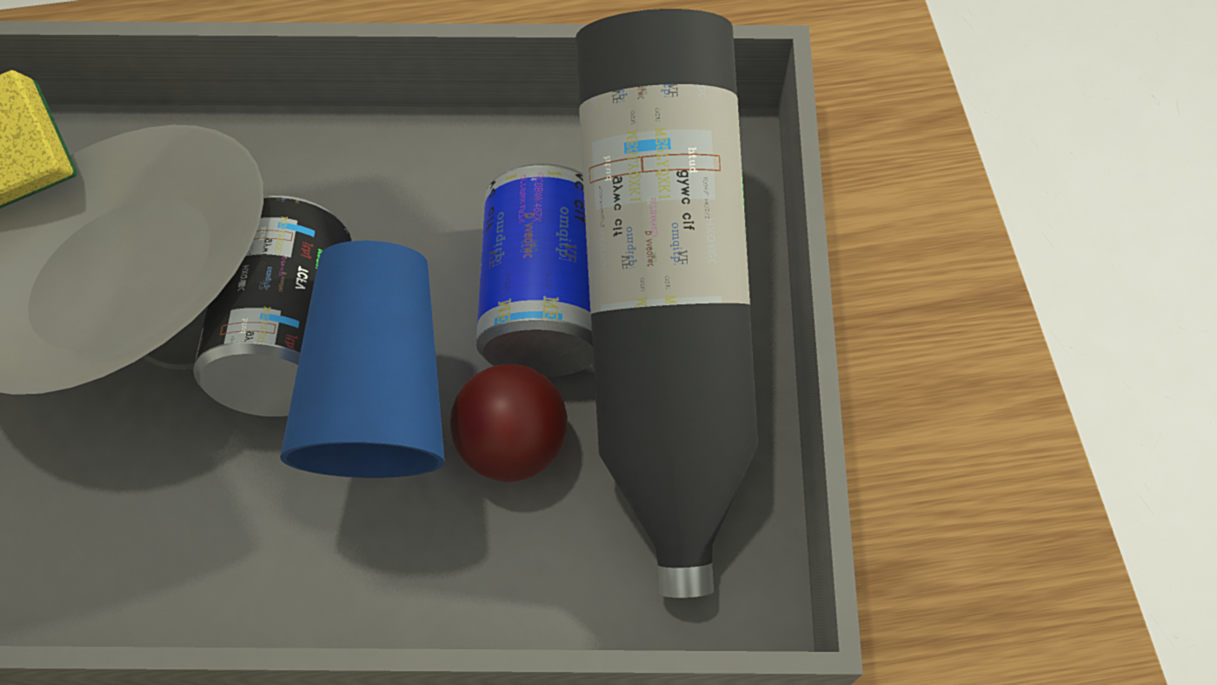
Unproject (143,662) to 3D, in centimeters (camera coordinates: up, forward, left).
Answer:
(-15.6, 57.7, 22.7)

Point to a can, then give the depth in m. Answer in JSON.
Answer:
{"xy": [535, 272], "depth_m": 0.668}

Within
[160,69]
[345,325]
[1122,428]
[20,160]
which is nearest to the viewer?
[345,325]

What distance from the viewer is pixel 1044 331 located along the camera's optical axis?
5.031ft

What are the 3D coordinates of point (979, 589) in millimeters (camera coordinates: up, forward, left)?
(-140, 668, -210)

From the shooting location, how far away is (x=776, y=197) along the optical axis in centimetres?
77.6

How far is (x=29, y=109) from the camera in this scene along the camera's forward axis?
2.272 ft

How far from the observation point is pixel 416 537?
0.678 m

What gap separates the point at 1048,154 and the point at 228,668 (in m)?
1.406

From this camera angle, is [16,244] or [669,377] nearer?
[669,377]

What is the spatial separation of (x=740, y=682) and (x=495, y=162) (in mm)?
376

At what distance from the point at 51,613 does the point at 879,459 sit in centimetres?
48.0

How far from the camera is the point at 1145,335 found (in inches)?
60.29

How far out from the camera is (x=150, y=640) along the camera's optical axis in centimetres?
65.3

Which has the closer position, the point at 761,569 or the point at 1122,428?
the point at 761,569

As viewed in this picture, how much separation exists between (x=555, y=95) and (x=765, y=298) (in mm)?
200

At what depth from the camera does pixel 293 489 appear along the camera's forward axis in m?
0.690

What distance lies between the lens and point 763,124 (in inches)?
31.52
